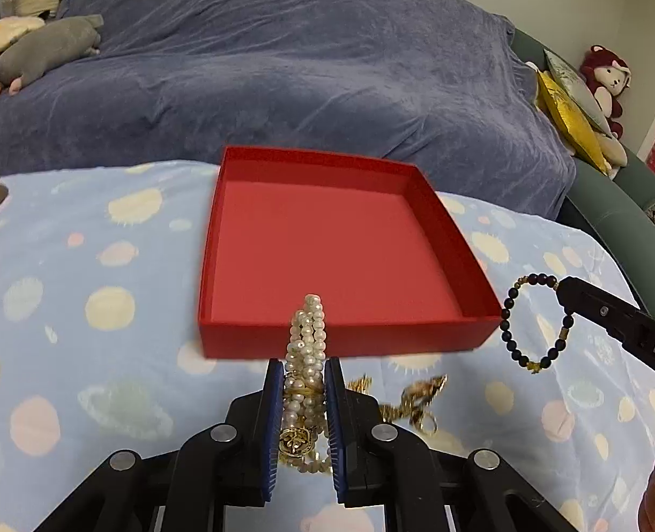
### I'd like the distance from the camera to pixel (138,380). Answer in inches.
Somewhere near 7.8 inches.

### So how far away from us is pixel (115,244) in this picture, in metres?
Somewhere near 0.277 metres.

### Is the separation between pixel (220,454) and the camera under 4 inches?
Yes.

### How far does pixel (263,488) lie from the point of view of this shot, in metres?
Estimated at 0.057 metres.

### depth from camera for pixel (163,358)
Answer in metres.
I'd estimate 0.214 metres.

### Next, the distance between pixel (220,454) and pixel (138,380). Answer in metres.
I get 0.178 metres.

